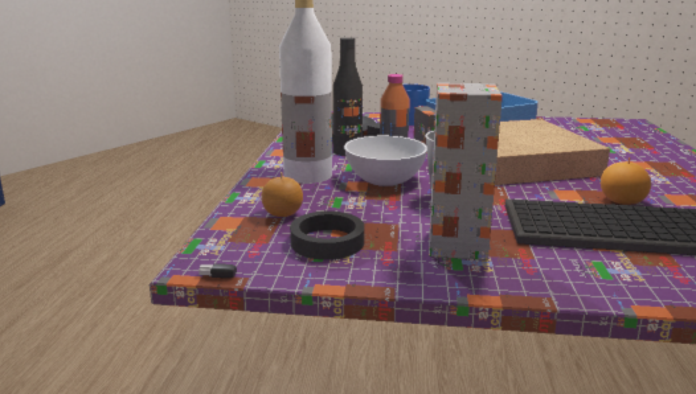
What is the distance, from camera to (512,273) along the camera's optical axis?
0.682 meters

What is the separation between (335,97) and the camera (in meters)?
1.073

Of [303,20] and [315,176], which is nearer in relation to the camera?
[303,20]

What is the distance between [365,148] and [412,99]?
34.6 centimetres

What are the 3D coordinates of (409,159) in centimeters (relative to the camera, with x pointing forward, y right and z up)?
(90.3, 10.0, 6.2)

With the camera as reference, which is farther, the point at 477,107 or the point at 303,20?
the point at 303,20

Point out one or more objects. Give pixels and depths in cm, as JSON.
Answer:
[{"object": "bowl", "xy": [385, 168], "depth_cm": 90.2}, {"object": "bottle", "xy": [347, 98], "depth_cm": 106.2}, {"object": "box", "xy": [545, 154], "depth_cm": 95.7}]

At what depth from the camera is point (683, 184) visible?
3.162 feet

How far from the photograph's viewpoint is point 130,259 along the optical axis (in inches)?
103.97

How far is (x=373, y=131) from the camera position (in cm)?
117.5

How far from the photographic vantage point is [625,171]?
849 millimetres

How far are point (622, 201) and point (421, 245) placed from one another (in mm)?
346

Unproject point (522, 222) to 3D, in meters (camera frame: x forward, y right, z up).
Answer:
(0.775, 0.240, -0.034)

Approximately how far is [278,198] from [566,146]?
1.767 feet

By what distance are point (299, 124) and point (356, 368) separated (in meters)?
1.244

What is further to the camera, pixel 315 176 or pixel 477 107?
pixel 315 176

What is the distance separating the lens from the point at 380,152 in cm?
102.6

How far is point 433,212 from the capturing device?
0.695 meters
